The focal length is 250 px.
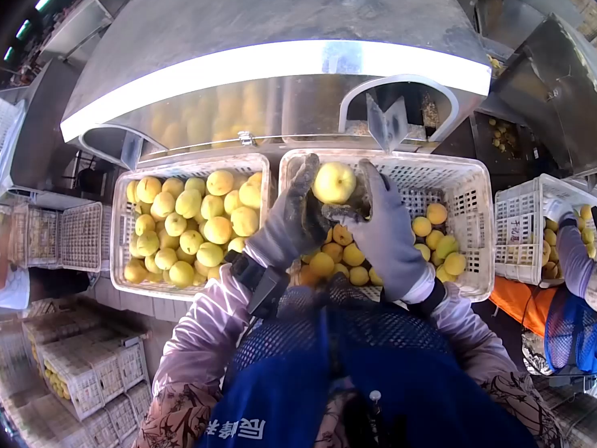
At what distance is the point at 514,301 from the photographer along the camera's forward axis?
0.512m

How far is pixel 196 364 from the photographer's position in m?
0.257

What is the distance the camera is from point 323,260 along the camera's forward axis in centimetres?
67.4

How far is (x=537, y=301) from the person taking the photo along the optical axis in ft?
1.398

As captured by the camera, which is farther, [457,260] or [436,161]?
[457,260]

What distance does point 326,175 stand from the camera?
340 millimetres

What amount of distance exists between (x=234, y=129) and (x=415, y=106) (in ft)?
1.530

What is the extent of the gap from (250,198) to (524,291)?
0.852m

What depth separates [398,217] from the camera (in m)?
0.297

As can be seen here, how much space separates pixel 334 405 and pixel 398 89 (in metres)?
0.606

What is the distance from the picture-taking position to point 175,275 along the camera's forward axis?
60.2 cm

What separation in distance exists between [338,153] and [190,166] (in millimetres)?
383

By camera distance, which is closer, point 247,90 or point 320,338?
point 320,338

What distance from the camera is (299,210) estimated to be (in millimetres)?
336

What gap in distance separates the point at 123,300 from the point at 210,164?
5.053ft

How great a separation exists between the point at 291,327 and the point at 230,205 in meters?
0.443

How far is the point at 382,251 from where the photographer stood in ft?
0.975

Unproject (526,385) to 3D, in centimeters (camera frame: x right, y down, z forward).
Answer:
(25.5, 18.4, 14.1)

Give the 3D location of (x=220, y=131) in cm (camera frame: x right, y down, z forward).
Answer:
(-22.5, -26.1, 64.2)

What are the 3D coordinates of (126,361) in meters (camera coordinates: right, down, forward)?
(-1.257, 0.928, 1.237)

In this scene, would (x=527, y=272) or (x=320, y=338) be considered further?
(x=527, y=272)
